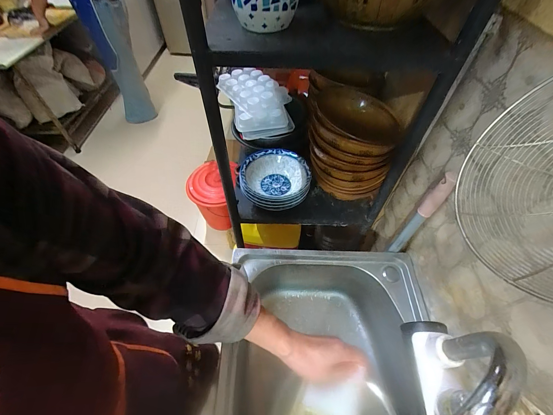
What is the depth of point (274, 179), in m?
0.640
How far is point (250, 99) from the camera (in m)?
0.675
